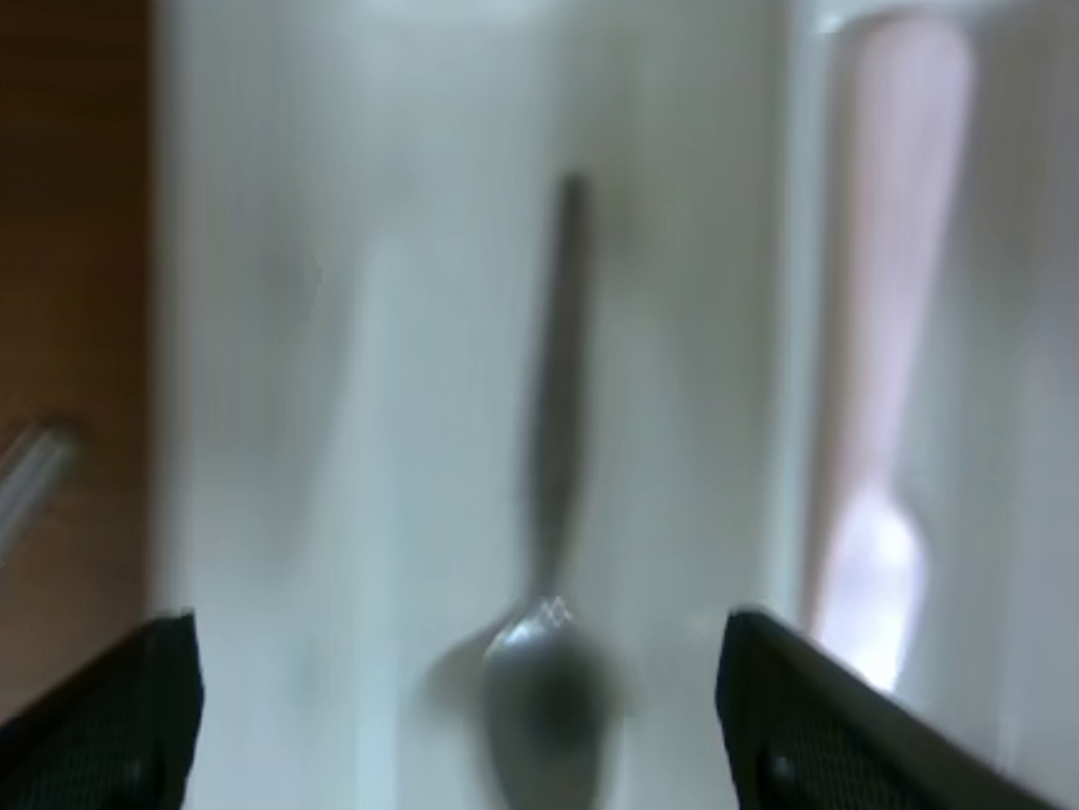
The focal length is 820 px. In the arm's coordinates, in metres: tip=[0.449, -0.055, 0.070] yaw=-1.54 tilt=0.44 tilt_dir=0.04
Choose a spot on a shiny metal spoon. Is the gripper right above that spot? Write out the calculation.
Shiny metal spoon: pixel (544, 677)
Spot straight below the gripper: (461, 516)
Gap right in the picture ~ 0.019 m
Gap up in the picture ~ -0.035 m
Picture right, in the arm's axes = (cos(yaw), sin(yaw)) = (cos(-1.54), sin(-1.54)) = (0.031, -1.000)
Picture up, in the arm's axes = (-sin(yaw), cos(yaw)) = (1.000, 0.031)
Move = gap right * picture right + gap up * picture up = 0.019 * (0.031, -1.000) + (-0.035) * (1.000, 0.031) = (-0.034, -0.020) m
Goal = tip + move = (0.449, -0.055) + (-0.034, -0.020) = (0.415, -0.075) m
Distance to move = sqrt((-0.034)**2 + (-0.020)**2) = 0.039 m
Lined up (within 0.02 m)? 0.039 >= 0.02, so no
